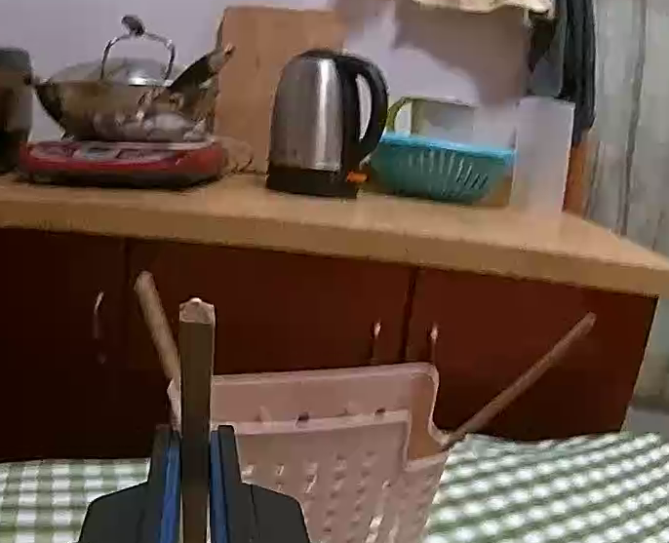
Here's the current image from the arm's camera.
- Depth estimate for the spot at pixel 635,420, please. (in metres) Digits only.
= 1.70
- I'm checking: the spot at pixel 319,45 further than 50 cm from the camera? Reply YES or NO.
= YES
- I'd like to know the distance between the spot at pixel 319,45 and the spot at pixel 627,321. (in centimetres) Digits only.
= 79
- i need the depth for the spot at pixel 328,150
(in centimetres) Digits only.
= 90
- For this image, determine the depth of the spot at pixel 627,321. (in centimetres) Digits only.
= 77
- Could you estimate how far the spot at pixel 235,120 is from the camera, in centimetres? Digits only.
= 117
